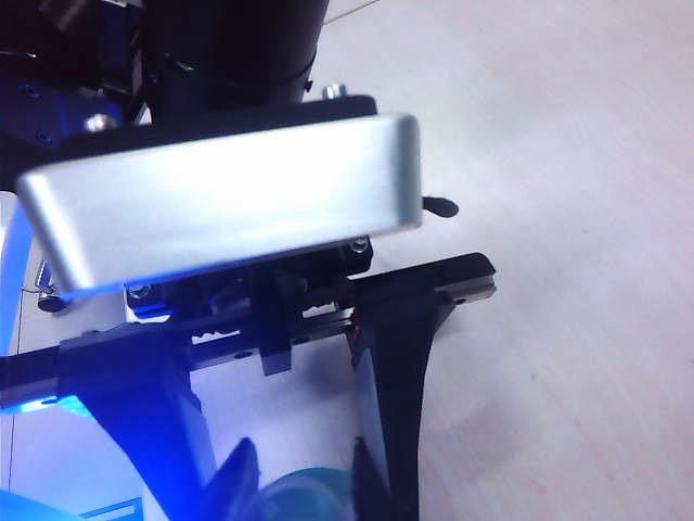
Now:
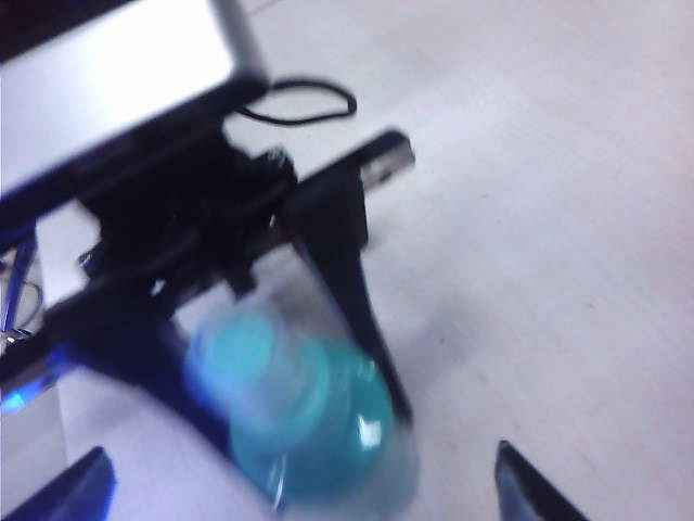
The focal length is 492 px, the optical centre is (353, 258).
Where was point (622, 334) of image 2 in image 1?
out of view
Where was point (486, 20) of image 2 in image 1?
[576, 22]
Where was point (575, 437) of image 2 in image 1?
[652, 467]
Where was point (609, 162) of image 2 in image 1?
out of view
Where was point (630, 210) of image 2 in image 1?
out of view
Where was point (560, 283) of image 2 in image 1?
[645, 309]
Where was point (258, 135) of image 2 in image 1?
hidden
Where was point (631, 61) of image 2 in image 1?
out of view
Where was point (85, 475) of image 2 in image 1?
on the gripper
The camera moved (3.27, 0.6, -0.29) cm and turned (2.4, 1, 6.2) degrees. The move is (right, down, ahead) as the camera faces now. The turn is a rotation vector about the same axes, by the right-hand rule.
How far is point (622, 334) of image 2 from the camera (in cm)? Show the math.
Same point in image 1: out of view, so can't triangulate
Depth ~ 19.6 cm
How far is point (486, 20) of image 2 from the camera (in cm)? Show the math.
Same point in image 1: (576, 22)
Lens distortion: small
Corrected for the turn = (576, 22) rotated by (-2.4, -1, -6.2) degrees = (537, 27)
Disparity in x = 537 - 486 = 51 px
Pixels from centre = 537 - 353 = 184 px
Depth = (focal length * move right - pixels from centre * move ahead) / disparity = (492 * 3.27 - 184 * (-0.29)) / 51 = (1608.84 - (-53.36)) / 51 = 1662.2 / 51 = 32.6 cm
